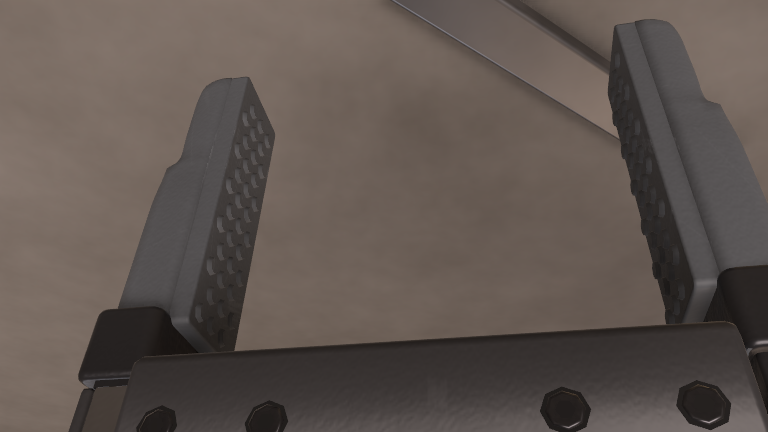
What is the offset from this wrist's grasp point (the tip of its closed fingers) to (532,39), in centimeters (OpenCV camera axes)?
(4.1, -3.3, 8.9)

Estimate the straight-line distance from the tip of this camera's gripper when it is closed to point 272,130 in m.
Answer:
0.035

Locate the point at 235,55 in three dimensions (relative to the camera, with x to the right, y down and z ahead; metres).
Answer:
(-0.054, -0.059, 0.235)

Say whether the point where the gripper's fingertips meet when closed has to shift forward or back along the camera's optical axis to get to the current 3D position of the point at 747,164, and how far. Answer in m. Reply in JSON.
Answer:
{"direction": "back", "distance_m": 0.037}

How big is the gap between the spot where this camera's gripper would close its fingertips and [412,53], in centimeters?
11.0

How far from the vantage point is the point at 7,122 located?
267 mm

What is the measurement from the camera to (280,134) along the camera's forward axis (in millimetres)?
267

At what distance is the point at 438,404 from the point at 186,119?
0.221 metres

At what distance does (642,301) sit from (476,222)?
123mm

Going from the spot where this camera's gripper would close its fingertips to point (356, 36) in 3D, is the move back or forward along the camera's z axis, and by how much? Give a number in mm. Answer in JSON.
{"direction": "forward", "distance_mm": 100}

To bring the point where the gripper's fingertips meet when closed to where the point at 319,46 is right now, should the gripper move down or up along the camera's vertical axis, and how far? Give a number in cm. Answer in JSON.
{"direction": "up", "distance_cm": 3.5}

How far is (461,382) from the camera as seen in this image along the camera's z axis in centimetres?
6.8

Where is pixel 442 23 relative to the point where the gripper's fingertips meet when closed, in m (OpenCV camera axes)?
(0.010, -0.037, 0.085)

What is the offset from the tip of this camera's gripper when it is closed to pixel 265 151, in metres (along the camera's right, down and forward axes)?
(-0.033, 0.013, 0.003)

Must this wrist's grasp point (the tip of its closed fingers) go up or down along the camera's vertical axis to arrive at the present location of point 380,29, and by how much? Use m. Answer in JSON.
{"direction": "up", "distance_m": 0.039}

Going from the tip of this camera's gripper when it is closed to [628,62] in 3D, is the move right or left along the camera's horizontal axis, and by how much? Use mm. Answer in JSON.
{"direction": "right", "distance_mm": 32}

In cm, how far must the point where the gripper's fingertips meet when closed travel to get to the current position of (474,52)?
11.1

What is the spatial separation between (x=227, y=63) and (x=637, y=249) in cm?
21.7

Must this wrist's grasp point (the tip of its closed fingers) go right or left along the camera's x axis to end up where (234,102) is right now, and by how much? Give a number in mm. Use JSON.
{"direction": "left", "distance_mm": 37}

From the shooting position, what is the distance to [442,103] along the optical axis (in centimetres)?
25.1
